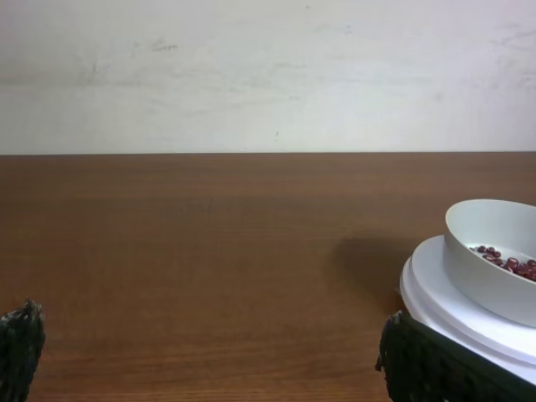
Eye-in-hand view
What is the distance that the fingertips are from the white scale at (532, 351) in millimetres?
277 mm
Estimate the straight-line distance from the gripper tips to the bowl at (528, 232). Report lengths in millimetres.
356 mm
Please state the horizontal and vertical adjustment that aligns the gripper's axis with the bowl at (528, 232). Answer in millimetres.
276 mm to the right, then 93 mm down
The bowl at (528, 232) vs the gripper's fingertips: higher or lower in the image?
higher
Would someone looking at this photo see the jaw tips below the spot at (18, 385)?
no
